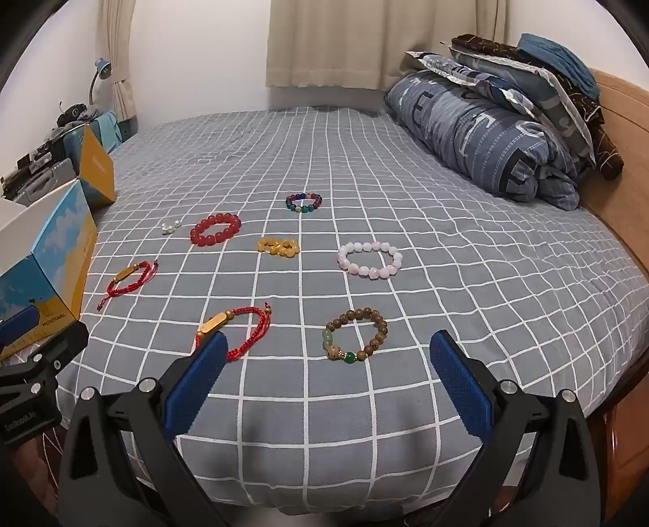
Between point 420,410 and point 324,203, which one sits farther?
point 324,203

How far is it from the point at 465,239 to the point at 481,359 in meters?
0.203

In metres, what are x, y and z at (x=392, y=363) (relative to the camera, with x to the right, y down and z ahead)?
(0.049, 0.081, 0.188)

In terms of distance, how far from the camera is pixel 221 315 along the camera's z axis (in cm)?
21.2

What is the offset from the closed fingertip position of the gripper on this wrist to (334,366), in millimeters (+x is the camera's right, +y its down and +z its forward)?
(1, 45, 58)

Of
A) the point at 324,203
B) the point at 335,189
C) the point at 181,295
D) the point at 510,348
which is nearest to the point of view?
the point at 510,348

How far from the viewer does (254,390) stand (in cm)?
16.5

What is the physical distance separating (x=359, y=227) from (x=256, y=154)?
49.0 cm

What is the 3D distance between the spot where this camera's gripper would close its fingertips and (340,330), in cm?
9.5

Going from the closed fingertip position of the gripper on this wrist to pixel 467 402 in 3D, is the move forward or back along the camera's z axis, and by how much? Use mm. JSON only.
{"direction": "back", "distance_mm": 60}

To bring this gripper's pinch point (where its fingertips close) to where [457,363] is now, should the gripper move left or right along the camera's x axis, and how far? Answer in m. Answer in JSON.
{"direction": "right", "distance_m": 0.048}

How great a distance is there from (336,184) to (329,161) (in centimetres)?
18.5

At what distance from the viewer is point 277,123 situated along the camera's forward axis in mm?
926

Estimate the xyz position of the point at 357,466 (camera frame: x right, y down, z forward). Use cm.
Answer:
(1.7, 13.7, 12.7)

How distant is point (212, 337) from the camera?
9.7 cm

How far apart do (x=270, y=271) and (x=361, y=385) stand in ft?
0.521

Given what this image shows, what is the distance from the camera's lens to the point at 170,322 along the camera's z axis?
0.205 meters

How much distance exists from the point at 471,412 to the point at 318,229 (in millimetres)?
302

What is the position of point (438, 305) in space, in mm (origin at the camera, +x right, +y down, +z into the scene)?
(113, 44, 247)

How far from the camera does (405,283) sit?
27.0cm

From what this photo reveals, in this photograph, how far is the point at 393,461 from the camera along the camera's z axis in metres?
0.128

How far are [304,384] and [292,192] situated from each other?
13.78 inches

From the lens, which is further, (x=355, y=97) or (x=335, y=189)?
(x=355, y=97)

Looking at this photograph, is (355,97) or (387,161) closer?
(387,161)

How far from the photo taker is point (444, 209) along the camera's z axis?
1.324 ft

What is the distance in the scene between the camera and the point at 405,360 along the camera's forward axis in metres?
0.190

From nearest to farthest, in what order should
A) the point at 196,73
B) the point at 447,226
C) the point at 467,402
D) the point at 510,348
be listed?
the point at 467,402, the point at 510,348, the point at 447,226, the point at 196,73
